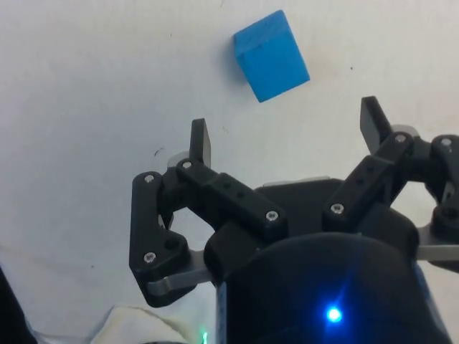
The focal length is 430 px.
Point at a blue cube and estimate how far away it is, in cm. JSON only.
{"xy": [270, 55], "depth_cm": 35.9}
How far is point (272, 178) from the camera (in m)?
0.505
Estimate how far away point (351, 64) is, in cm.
42.2
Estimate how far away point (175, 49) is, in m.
0.411
